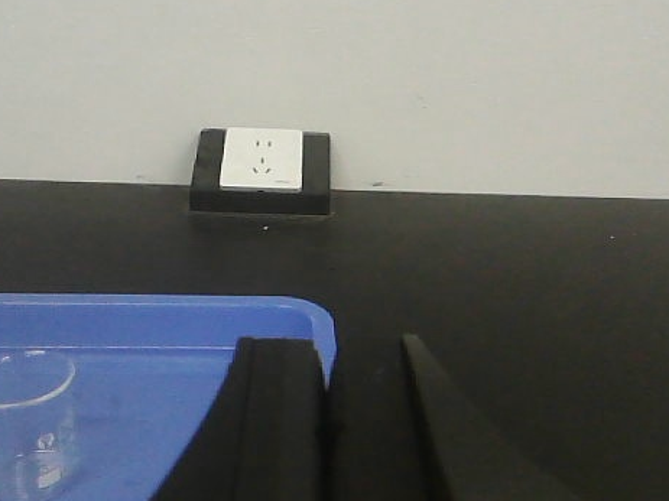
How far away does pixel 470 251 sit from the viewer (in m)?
0.664

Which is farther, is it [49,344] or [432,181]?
[432,181]

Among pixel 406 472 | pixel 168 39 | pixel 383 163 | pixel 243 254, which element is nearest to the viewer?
pixel 406 472

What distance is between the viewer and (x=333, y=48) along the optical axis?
2.516 ft

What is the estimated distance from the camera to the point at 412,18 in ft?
2.483

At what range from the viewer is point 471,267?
2.069 feet

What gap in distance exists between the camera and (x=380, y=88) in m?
0.786

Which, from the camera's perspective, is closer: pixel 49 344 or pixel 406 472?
pixel 406 472

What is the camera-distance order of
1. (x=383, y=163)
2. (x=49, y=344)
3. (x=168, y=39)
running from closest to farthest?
(x=49, y=344) < (x=168, y=39) < (x=383, y=163)

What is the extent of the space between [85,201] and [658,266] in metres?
0.563

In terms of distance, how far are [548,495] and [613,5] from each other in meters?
0.787

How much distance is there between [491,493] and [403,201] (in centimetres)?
72.1

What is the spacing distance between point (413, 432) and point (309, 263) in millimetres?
534

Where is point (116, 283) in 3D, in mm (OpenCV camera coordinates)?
(-176, 26, 581)

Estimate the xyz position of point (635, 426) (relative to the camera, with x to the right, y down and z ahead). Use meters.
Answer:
(0.173, 0.101, 0.427)

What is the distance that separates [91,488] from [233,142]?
1.543ft

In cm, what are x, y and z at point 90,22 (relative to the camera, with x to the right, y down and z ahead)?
(-26.0, -24.3, 75.0)

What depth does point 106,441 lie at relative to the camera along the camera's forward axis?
404 millimetres

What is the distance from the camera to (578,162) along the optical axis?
827 mm

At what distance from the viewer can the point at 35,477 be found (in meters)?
0.357

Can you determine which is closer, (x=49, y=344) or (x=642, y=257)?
(x=49, y=344)

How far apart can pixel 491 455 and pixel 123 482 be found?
32.9cm

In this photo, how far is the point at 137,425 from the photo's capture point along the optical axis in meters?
0.418
